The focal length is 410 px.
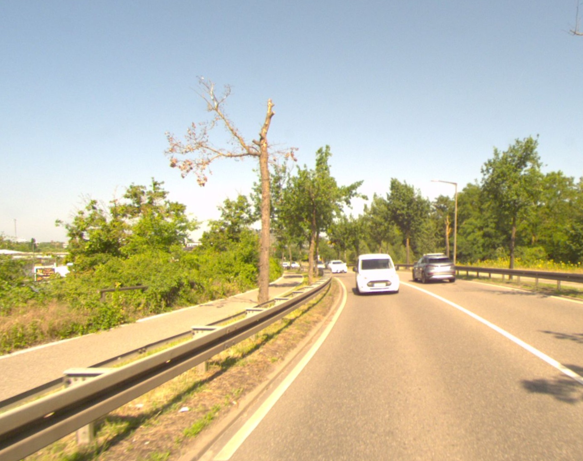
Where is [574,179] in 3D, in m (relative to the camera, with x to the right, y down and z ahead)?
(29.37, -5.60, 37.66)

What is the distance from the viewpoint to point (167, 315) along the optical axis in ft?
40.9

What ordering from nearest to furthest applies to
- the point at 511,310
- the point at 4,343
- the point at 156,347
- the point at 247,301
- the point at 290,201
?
1. the point at 4,343
2. the point at 156,347
3. the point at 511,310
4. the point at 247,301
5. the point at 290,201

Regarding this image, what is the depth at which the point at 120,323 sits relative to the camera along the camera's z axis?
33.8 feet

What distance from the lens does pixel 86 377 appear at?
6546 millimetres

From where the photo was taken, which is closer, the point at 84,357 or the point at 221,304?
the point at 84,357

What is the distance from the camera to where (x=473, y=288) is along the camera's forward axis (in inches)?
732

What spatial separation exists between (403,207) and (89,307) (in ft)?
116

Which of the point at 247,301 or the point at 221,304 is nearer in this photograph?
the point at 221,304

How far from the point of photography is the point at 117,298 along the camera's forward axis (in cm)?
1182

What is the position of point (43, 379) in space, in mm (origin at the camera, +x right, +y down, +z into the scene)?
(-3154, 2038, 6521)

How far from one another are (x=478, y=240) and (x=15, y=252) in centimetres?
4625

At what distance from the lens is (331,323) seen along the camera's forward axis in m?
11.0

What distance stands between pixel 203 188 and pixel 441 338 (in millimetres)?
6445

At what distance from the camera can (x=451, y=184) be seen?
38532mm

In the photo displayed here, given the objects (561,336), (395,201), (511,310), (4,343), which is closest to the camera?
(561,336)

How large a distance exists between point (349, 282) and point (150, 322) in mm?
18158

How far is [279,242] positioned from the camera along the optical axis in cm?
7951

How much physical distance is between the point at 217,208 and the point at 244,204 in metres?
1.91

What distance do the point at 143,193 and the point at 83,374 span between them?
918 inches

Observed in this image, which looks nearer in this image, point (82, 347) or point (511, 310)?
point (82, 347)

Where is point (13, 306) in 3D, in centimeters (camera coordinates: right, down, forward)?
(-485, 145, 921)

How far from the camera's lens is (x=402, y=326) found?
958 cm
